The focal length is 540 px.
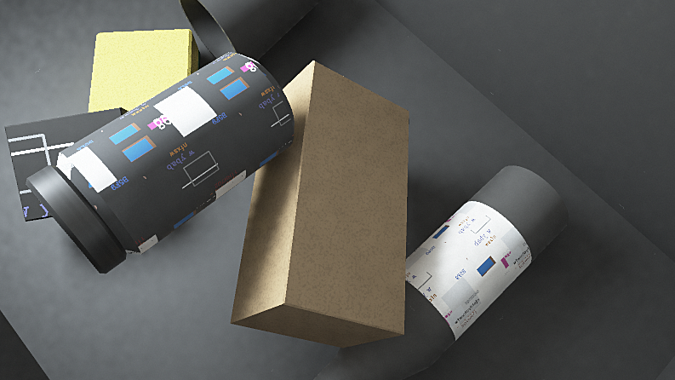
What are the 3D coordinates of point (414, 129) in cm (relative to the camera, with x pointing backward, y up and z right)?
(-43.8, 4.9, 6.2)

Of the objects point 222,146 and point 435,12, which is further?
point 435,12

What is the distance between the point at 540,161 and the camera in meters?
0.428

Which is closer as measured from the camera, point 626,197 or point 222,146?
point 222,146

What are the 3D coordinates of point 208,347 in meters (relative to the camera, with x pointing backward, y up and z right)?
(-0.376, -0.109, -0.089)

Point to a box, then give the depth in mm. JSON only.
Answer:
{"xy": [329, 219], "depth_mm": 292}

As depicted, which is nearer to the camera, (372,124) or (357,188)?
(357,188)

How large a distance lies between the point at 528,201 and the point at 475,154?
87 mm

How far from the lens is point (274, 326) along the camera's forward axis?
301 millimetres

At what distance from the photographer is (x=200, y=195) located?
10.65 inches

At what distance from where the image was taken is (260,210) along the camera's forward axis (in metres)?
0.319

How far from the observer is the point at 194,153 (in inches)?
10.28

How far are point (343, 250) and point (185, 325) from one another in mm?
156

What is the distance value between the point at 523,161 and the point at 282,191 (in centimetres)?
22.1

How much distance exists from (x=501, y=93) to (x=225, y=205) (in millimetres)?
234

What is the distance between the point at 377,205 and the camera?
31.6 centimetres

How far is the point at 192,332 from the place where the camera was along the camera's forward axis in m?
0.379

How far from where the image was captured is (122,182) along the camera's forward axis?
0.246 meters

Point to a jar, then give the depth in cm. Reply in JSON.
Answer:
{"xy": [166, 159], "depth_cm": 25.5}
